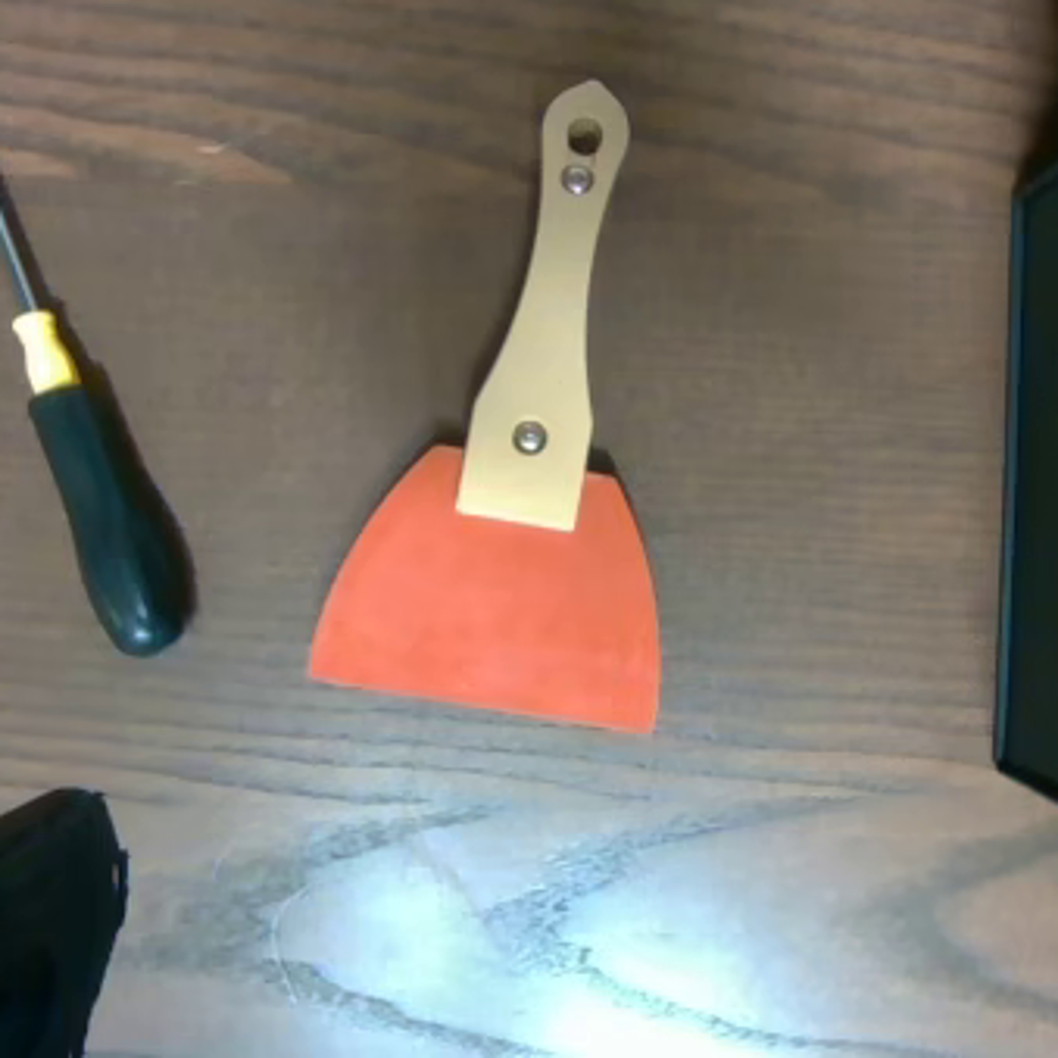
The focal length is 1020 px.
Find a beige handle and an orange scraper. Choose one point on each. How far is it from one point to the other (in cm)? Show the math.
Beige handle: pixel (532, 407), depth: about 28.4 cm
Orange scraper: pixel (491, 600), depth: about 28.2 cm
Difference in the image plane: about 5.5 cm
Depth difference = 28.4 - 28.2 = 0.2 cm
Distance = sqrt(difference in the image plane^2 + depth difference^2) = sqrt(5.5^2 + 0.2^2) = 5.5 cm
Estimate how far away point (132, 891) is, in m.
0.284
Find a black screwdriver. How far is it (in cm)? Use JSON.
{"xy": [123, 538], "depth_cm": 27.0}
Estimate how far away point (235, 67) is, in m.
0.295
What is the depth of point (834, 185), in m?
0.311
